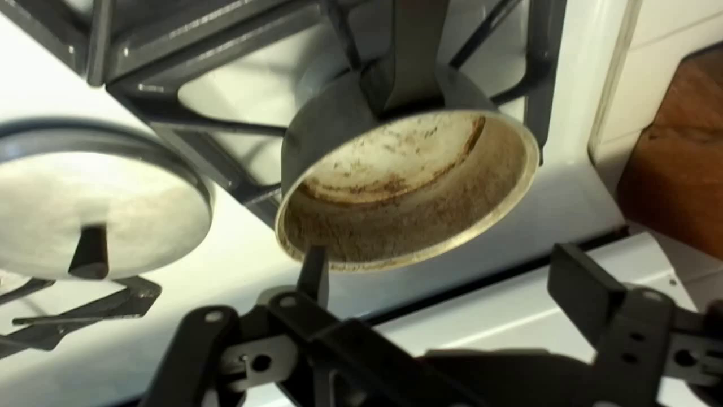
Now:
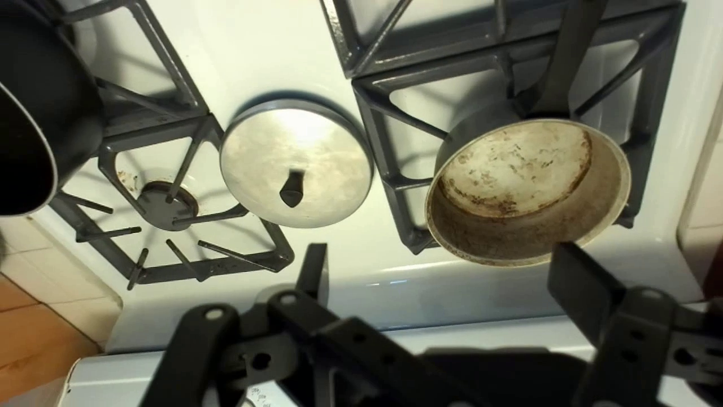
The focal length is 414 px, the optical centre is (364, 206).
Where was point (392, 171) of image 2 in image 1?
[234, 179]
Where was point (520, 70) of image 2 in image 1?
[361, 17]
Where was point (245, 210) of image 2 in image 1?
[46, 281]
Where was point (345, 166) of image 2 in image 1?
[160, 200]
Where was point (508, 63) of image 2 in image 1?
[339, 15]
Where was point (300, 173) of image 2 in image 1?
[98, 226]
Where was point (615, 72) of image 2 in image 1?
out of view
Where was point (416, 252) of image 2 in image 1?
hidden
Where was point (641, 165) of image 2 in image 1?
[544, 101]
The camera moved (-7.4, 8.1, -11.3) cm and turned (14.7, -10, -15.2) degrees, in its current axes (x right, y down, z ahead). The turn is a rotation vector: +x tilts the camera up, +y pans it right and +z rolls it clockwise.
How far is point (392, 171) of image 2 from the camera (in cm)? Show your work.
In image 1: (234, 179)
Lens distortion: small
Corrected for the turn = (234, 179) rotated by (-14.7, 10, 15.2) degrees = (306, 261)
Parallax in y = 261 - 171 = 90 px
Pixels from centre = 261 - 206 = 55 px
Depth = (focal length * move down - pixels from centre * move ahead) / parallax = (414 * 8.1 - 55 * (-11.3)) / 90 = (3353.4 - (-621.5)) / 90 = 3974.9 / 90 = 44.2 cm
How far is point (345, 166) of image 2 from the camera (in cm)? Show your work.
In image 1: (160, 200)
Lens distortion: small
Corrected for the turn = (160, 200) rotated by (-14.7, 10, 15.2) degrees = (235, 262)
Parallax in x = 235 - 345 = -110 px
Pixels from centre = 235 - 364 = -129 px
Depth = (focal length * move right - pixels from centre * move ahead) / parallax = (414 * (-7.4) - (-129) * (-11.3)) / (-110) = (-3063.6 - 1457.7) / (-110) = -4521.3 / (-110) = 41.1 cm
